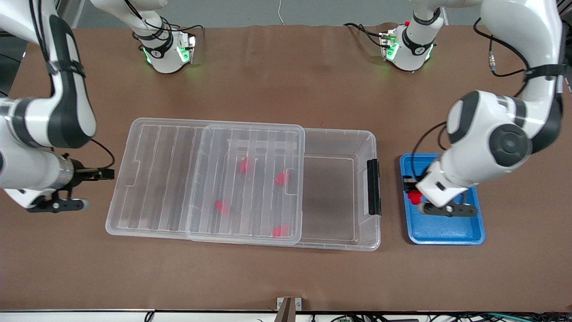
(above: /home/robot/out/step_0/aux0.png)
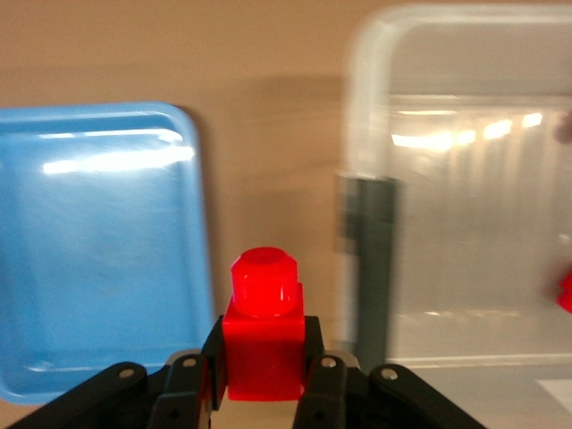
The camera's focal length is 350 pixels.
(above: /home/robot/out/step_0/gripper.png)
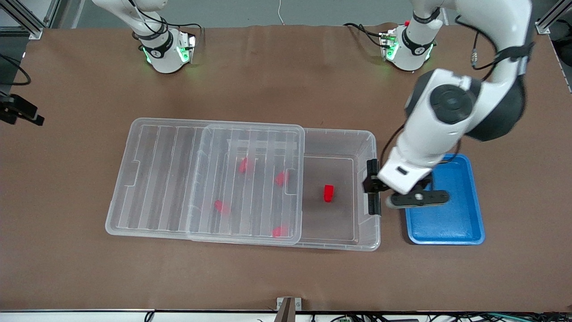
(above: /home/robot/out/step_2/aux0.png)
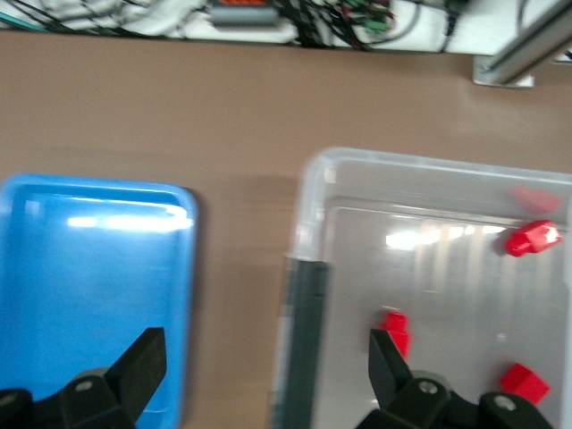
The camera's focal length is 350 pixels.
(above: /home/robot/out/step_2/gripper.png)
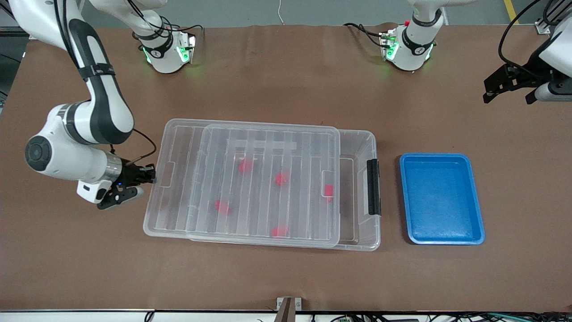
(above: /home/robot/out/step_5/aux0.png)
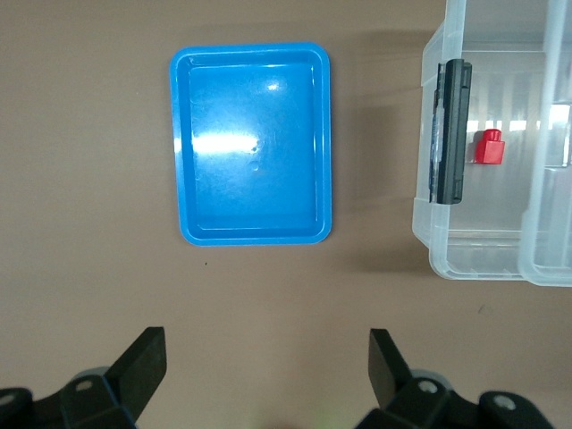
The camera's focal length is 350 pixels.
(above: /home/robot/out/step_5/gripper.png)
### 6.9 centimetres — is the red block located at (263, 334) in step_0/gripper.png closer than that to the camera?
No

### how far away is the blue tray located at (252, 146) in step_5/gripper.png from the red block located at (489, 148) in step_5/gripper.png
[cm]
The distance is about 39.7 centimetres.

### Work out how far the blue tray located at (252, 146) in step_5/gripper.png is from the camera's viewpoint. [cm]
It's about 61.1 centimetres away.

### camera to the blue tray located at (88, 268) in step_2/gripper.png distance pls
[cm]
Somewhere near 47.2 centimetres.

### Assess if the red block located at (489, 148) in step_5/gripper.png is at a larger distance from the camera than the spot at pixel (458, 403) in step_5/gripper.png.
Yes

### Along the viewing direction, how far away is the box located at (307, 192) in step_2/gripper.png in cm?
Depth: 32.0 centimetres.

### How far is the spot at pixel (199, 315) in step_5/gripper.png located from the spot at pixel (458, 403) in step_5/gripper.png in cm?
Roughly 61.3 centimetres.

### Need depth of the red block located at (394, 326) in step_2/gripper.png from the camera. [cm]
I'd estimate 43.1 centimetres.

